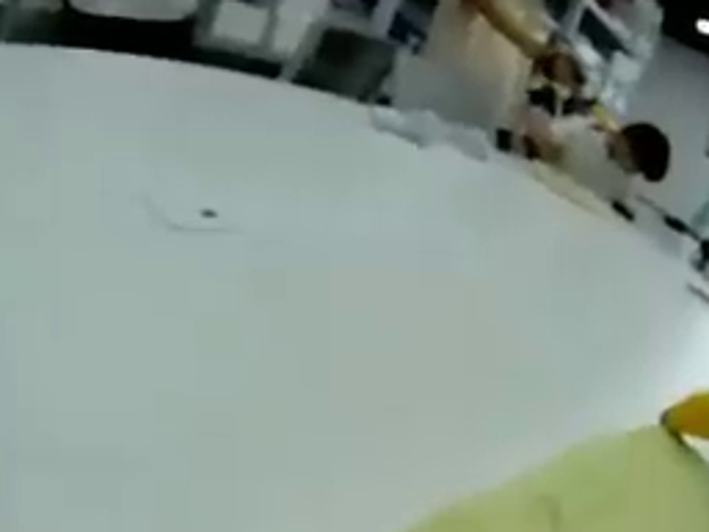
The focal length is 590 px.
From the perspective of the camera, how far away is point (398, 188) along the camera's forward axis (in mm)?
603

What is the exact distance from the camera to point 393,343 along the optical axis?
11.55 inches

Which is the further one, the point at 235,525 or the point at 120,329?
the point at 120,329

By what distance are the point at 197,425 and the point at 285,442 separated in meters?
0.03

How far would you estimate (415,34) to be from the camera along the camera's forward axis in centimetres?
332.0

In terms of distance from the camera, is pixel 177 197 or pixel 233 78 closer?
pixel 177 197

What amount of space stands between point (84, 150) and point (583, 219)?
992 millimetres

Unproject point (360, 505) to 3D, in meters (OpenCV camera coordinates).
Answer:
(0.004, 0.078, 0.182)

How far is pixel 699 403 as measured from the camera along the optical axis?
325mm

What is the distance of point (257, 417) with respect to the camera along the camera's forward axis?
199mm

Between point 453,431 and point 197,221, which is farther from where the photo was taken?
point 197,221

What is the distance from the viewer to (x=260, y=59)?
220.5 centimetres

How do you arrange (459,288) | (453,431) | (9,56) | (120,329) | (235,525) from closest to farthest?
1. (235,525)
2. (120,329)
3. (453,431)
4. (459,288)
5. (9,56)

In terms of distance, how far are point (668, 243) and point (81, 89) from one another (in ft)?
5.92

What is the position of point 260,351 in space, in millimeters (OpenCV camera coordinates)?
(-39, 35, 238)

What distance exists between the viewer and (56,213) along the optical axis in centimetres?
27.6

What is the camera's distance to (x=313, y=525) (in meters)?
0.17

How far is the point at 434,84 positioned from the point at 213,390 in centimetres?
132.8

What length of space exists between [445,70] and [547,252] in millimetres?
904

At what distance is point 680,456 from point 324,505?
0.27 m

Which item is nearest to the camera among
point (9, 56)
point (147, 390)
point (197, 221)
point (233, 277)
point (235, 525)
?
point (235, 525)

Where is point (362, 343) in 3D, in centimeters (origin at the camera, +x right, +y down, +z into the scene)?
(0.4, 3.6, 28.0)

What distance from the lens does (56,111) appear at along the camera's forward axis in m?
0.44
